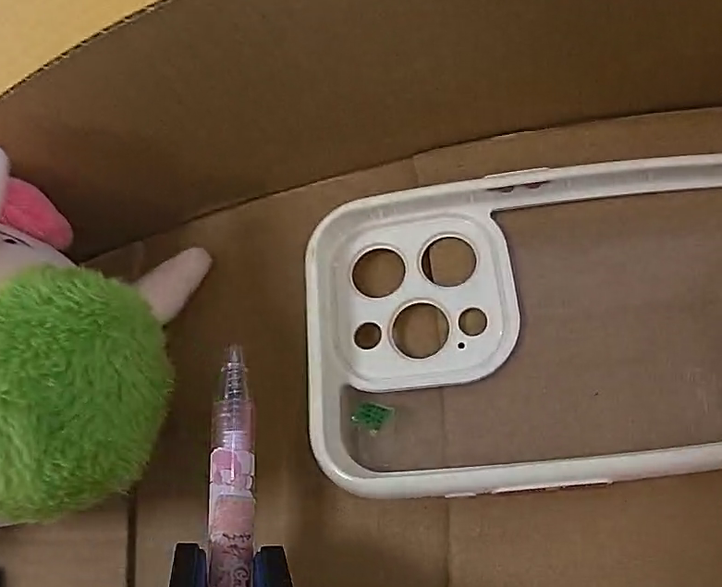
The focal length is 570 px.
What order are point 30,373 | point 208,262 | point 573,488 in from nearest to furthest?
point 30,373, point 573,488, point 208,262

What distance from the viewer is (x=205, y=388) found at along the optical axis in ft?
0.495

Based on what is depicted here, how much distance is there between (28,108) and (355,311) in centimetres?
9.4

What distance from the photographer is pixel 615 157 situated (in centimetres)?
13.7

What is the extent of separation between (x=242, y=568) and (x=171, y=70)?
0.109 metres

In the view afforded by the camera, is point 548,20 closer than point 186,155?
Yes

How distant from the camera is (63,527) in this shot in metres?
0.147

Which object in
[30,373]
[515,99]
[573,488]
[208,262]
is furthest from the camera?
[208,262]

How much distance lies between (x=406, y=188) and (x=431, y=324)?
0.040 metres

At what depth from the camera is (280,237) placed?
16.2cm

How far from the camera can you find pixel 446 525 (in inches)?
4.62

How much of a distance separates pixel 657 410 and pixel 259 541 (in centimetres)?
10.0

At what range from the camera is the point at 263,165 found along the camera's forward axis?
0.153m

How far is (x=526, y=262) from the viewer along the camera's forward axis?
0.133 meters

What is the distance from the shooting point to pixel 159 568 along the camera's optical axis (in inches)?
5.24

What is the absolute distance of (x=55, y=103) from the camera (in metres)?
0.119

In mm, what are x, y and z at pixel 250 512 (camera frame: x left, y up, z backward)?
(22, -45, -110)

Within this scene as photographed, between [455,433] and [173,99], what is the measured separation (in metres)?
0.101

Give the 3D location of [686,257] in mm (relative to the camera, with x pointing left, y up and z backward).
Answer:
(-78, 13, -121)

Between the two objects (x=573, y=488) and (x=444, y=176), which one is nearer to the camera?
(x=573, y=488)

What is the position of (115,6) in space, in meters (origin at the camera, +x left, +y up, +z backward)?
(0.136, 0.186, -0.299)

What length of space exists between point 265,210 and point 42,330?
0.084 meters

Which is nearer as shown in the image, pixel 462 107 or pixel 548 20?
pixel 548 20
